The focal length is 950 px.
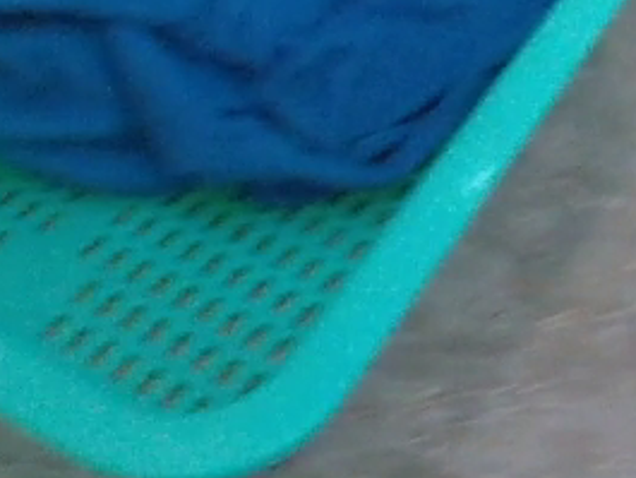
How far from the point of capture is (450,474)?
0.268 metres

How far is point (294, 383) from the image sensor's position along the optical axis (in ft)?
0.549

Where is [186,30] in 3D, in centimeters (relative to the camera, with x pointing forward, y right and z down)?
(29.8, -3.9, -6.1)

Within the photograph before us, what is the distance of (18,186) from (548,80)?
0.190m

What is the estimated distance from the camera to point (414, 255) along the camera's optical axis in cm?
18.4

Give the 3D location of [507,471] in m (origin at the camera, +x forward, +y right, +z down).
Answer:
(0.269, 0.056, 0.068)

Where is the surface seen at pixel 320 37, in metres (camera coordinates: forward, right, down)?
(0.321, 0.002, -0.065)

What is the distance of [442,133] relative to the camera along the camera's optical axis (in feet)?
1.062

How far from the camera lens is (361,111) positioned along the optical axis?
0.315m

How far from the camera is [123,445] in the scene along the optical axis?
16.1 cm

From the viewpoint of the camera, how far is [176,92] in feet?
0.963

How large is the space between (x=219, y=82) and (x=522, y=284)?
4.54 inches

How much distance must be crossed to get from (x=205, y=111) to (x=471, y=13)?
0.117 metres

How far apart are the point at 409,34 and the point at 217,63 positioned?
0.245 ft

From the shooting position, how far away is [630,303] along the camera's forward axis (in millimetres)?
306

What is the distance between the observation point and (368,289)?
7.06 inches

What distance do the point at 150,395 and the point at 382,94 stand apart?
124 mm

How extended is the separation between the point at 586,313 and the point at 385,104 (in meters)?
0.095
